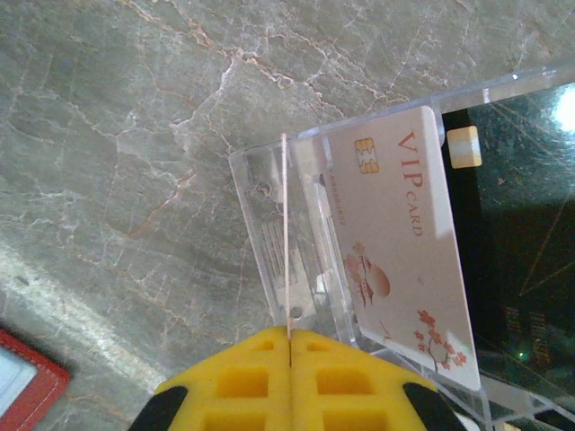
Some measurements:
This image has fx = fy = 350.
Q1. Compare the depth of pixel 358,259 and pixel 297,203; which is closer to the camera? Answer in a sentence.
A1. Looking at pixel 358,259 and pixel 297,203, the camera sits closer to pixel 358,259.

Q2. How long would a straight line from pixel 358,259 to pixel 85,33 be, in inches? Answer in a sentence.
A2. The actual distance between pixel 358,259 and pixel 85,33 is close to 5.6 inches.

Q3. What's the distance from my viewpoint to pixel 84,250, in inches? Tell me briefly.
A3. Pixel 84,250 appears at a camera distance of 6.0 inches.

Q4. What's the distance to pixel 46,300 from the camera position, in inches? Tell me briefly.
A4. Looking through the camera, pixel 46,300 is about 6.0 inches away.

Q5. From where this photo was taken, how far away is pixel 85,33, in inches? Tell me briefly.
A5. Pixel 85,33 is at a depth of 5.5 inches.

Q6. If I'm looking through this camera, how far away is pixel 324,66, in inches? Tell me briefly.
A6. The distance from the camera to pixel 324,66 is 6.1 inches.

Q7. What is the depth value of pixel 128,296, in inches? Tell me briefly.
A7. The depth at pixel 128,296 is 6.2 inches.

